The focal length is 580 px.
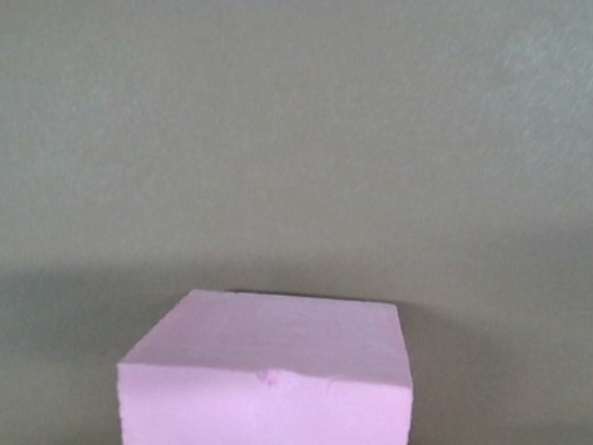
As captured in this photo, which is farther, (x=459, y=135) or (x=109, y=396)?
(x=109, y=396)

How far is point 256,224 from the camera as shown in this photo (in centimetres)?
18.8

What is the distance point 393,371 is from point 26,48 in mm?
160

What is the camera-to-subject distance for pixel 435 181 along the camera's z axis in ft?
0.588

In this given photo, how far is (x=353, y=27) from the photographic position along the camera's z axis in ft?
0.591

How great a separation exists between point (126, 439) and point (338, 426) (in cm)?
4.4

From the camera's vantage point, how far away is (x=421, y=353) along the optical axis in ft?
0.601

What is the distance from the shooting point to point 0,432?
20.6 centimetres

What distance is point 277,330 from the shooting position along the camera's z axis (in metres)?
0.139

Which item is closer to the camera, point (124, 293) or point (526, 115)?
point (526, 115)

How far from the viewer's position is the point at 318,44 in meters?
0.182

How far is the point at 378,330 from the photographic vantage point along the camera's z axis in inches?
5.69

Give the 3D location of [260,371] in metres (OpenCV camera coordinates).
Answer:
(-0.007, 0.029, 0.113)

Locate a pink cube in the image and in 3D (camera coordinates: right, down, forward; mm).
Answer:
(263, 412), at (-7, 38, 113)

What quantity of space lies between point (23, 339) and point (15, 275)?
2.3cm

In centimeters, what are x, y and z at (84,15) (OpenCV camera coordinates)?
(-6.8, -6.7, 19.2)

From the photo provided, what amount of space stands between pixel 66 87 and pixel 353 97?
9.4cm
